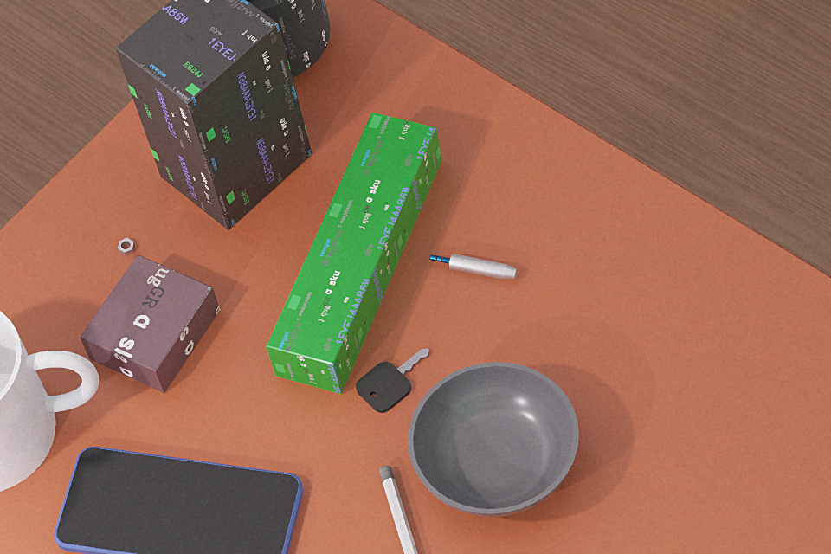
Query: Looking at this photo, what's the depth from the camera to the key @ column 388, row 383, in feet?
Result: That's 5.1 ft.
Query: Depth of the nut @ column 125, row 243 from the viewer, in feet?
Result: It's 5.4 ft away.
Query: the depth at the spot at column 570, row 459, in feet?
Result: Around 4.9 ft.
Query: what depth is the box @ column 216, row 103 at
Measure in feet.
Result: Estimated at 5.1 ft.
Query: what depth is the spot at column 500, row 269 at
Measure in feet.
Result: Depth: 5.2 ft.
